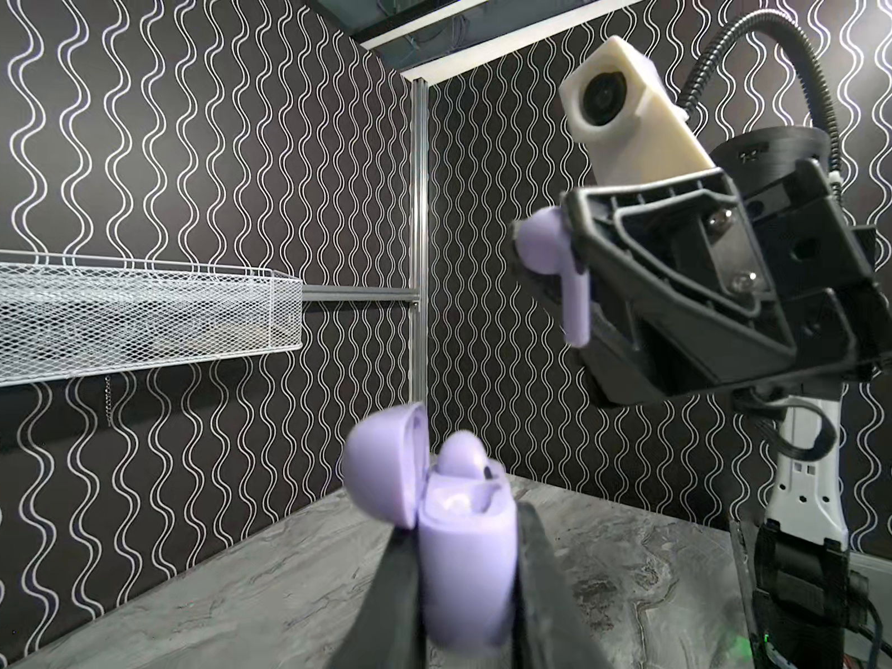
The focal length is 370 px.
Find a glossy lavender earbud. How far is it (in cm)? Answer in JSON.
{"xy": [544, 240], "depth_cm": 9.0}
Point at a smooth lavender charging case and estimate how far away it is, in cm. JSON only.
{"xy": [455, 500], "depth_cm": 7.8}
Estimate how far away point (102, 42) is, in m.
0.503
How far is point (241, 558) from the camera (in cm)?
58.1
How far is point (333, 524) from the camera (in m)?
0.670
